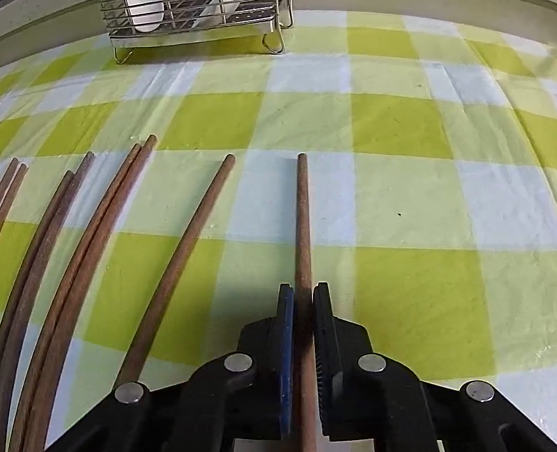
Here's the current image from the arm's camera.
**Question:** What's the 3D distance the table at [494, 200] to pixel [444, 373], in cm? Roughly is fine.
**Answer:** Best guess: 9 cm.

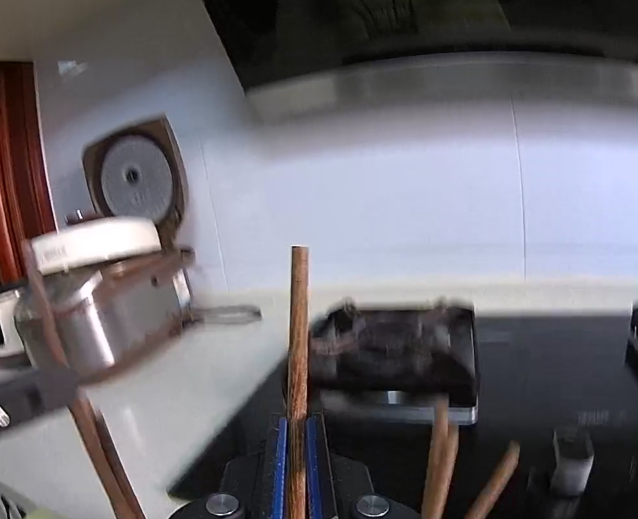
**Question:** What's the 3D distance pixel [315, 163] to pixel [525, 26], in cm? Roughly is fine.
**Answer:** Best guess: 45 cm.

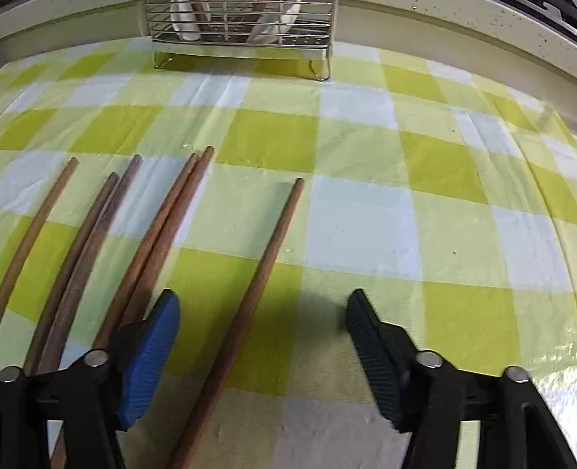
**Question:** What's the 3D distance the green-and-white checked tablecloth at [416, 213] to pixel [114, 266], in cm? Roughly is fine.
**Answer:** Best guess: 16 cm.

